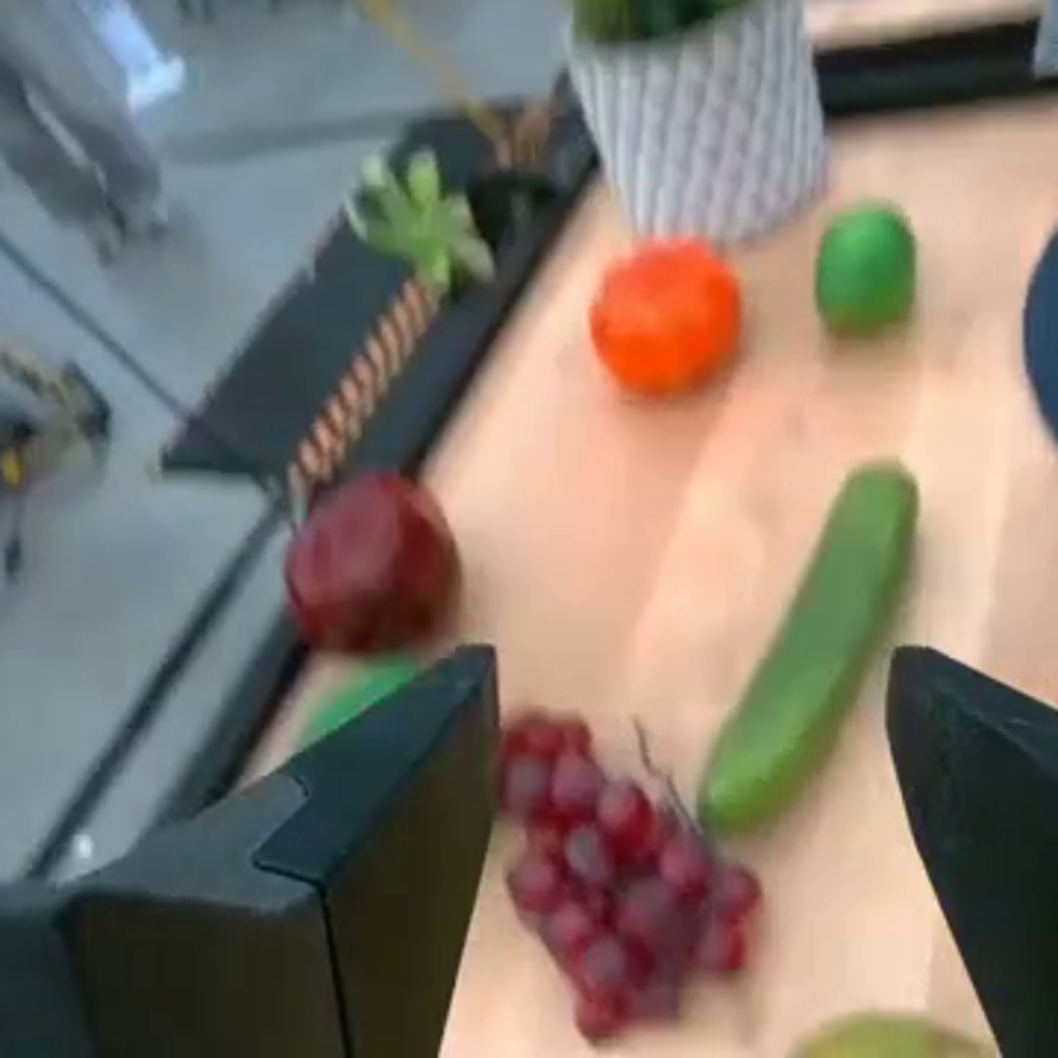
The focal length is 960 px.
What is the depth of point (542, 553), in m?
0.460
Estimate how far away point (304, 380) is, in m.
2.176
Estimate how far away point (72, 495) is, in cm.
226.6
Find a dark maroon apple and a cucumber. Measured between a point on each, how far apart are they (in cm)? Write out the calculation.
Dark maroon apple: pixel (371, 562), depth: about 40.2 cm
Cucumber: pixel (777, 739), depth: about 32.5 cm
Offset in the image plane: about 16.7 cm
Depth offset = 40.2 - 32.5 = 7.7 cm
Straight-line distance = sqrt(offset in the image plane^2 + depth offset^2) = sqrt(16.7^2 + 7.7^2) = 18.4 cm
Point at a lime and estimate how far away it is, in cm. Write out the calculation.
Location: (868, 245)
Edge pixels: (865, 204), (865, 333)
Apparent span = 333 - 204 = 129 px
Real span: about 6.3 cm
Depth = focal length * real span / apparent span = 960 * 6.3 / 129 = 46.9 cm
